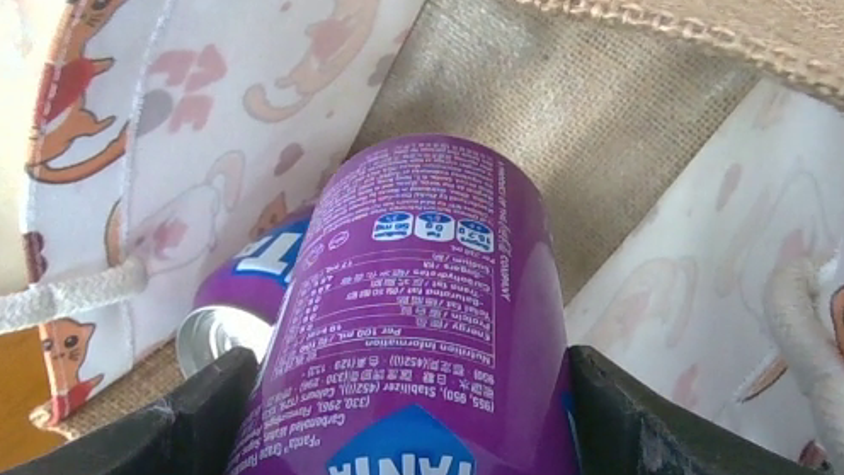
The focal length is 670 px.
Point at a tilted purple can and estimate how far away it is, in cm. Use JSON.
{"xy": [400, 368], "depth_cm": 10.8}
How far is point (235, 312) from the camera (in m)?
0.203
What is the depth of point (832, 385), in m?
0.104
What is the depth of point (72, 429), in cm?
20.5
